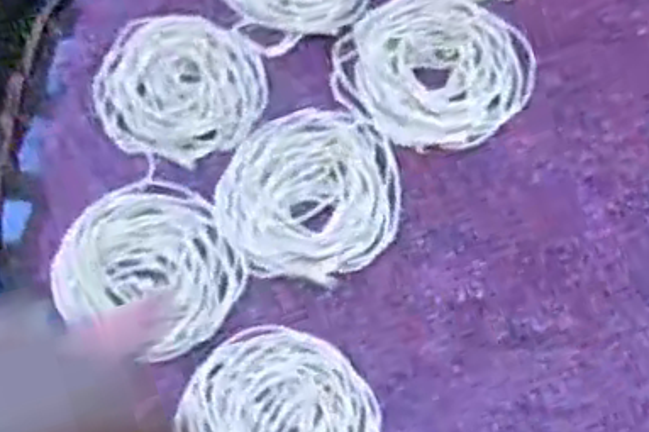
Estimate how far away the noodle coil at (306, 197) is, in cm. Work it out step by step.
Edge pixels: (213, 199), (400, 199)
Physical size: about 7.8 cm
Size in the image = 400 - 213 = 187 px
Focal length: about 1020 px
Depth = focal length * physical size / size in the image = 1020 * 7.8 / 187 = 42.5 cm
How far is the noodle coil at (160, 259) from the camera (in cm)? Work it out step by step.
Edge pixels: (68, 227), (237, 303)
Physical size: about 7.6 cm
Size in the image = sqrt((237 - 68)^2 + (303 - 227)^2) = 185 px
Depth = focal length * physical size / size in the image = 1020 * 7.6 / 185 = 41.9 cm
